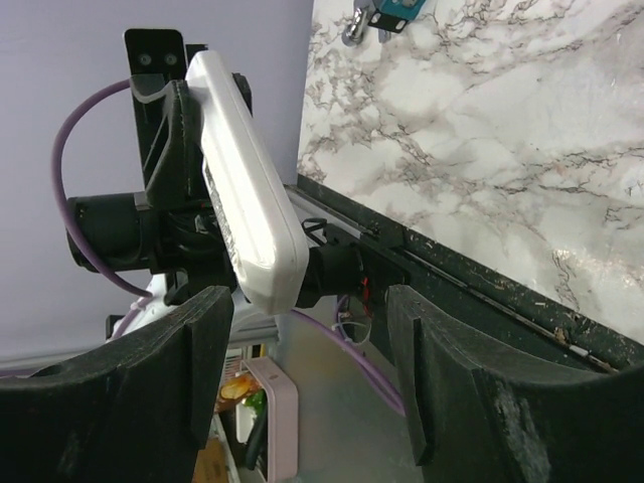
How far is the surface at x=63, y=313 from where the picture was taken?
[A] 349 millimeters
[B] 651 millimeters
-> B
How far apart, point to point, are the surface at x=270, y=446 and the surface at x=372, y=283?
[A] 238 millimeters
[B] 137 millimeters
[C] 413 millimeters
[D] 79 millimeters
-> C
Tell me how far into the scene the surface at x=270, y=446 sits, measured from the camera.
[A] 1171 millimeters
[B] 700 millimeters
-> B
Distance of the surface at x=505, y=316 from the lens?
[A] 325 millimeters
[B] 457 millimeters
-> A
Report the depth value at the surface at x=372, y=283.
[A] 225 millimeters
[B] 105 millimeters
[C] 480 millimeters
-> C
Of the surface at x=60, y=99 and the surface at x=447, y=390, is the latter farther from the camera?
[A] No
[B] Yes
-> A
